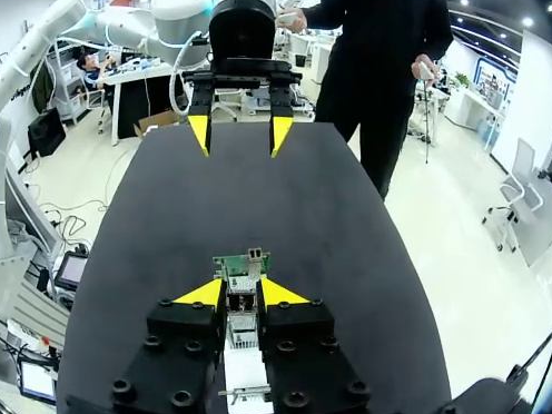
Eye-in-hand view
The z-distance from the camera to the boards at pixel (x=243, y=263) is 26.2 centimetres.
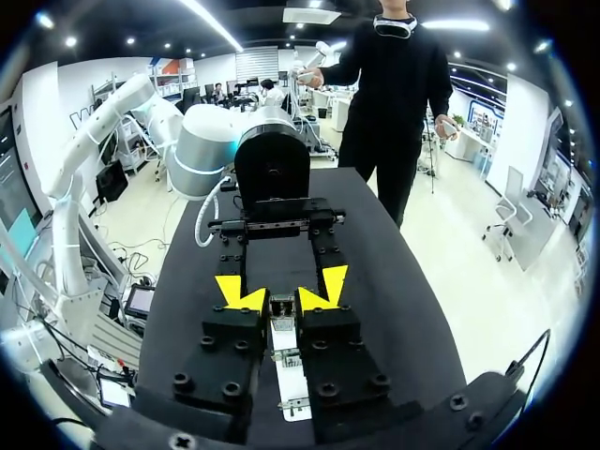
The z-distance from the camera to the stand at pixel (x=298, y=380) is 25.7 centimetres.
